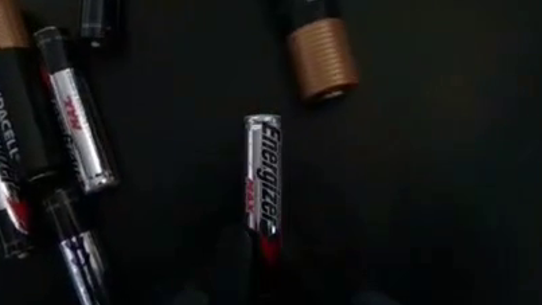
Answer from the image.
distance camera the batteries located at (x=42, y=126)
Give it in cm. 10.3 cm
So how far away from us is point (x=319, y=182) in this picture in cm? 11.5 cm
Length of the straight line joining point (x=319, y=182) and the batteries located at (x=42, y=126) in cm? 7.1 cm
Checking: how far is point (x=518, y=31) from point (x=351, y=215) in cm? 6.3 cm
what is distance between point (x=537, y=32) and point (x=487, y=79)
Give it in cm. 1.7 cm
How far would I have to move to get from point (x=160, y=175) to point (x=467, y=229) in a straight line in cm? 8.0 cm
